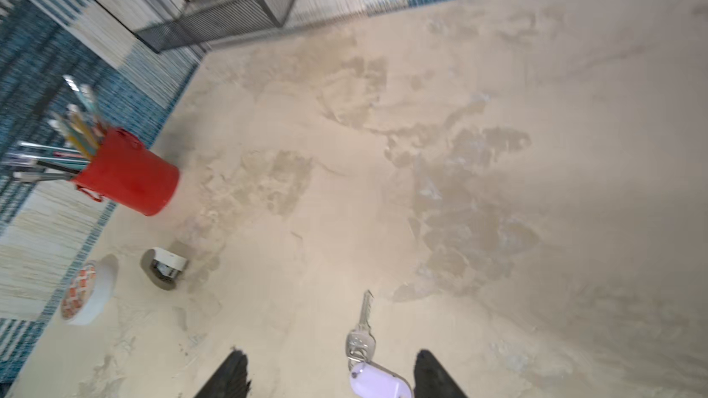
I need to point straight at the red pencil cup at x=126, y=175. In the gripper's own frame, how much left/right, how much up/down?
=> 29.7 cm to the left / 5.4 cm down.
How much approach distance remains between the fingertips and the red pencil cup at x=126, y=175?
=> About 32.6 cm.
